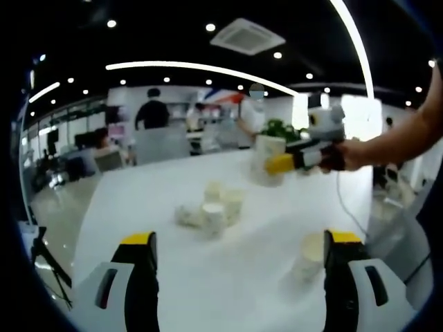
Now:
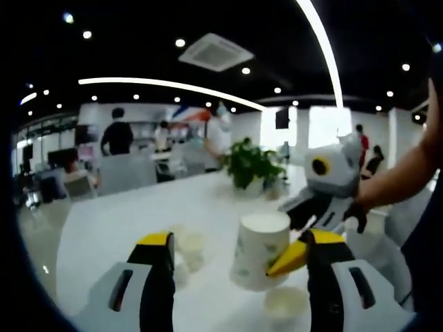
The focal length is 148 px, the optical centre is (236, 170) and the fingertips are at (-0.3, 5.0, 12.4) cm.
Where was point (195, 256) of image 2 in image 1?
[235, 210]
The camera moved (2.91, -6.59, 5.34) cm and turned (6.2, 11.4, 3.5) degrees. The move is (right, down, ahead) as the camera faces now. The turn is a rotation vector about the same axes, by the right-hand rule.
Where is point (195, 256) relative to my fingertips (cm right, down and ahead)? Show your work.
Same point in image 1: (235, 210)
Lens distortion: too large to triangulate
Estimated depth ≈ 30.7 cm
Right of the camera ≈ -10.0 cm
Down from the camera ≈ 21.3 cm
Offset = (right, down, depth) - fingertips = (-10.0, 21.3, 30.7) - (-0.3, 5.0, 12.4) = (-9.7, 16.3, 18.3) cm
Between the fingers? no
